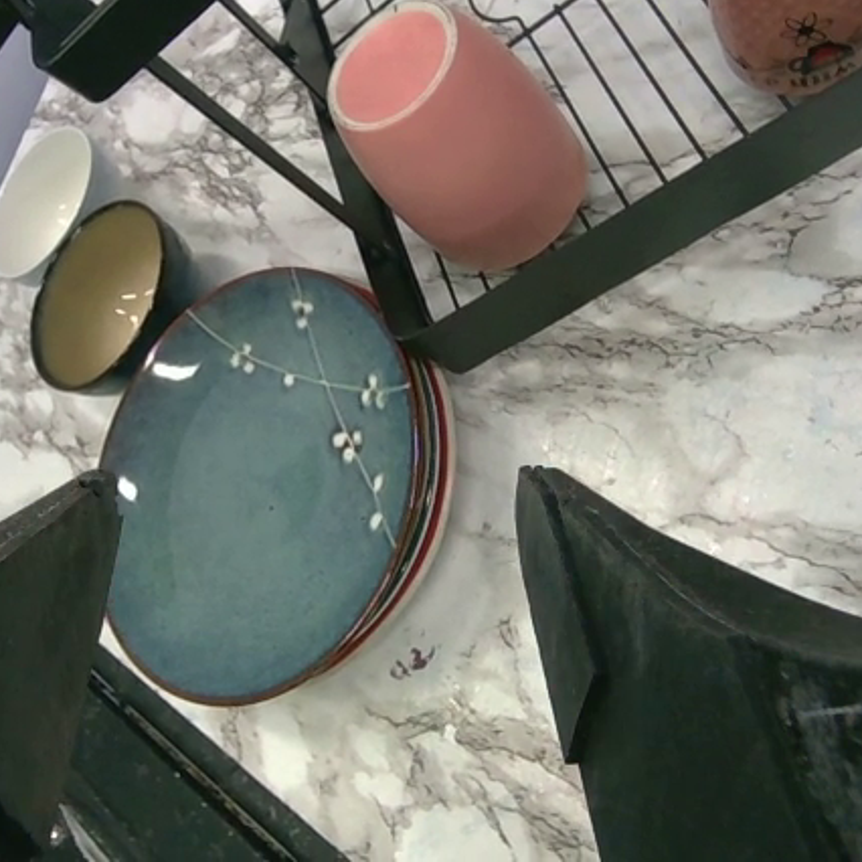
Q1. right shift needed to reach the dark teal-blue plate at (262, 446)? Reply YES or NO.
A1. NO

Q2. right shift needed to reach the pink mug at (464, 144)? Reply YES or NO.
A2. YES

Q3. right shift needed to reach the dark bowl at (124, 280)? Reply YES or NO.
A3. NO

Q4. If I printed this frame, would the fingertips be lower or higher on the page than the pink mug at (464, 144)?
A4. The fingertips are lower in the frame.

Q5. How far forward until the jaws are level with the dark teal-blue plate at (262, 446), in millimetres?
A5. Something like 156 millimetres.

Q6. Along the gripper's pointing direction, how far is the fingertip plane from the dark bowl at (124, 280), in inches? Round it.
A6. Around 12 inches forward.

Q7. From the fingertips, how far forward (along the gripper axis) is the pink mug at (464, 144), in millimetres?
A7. Around 177 millimetres forward.

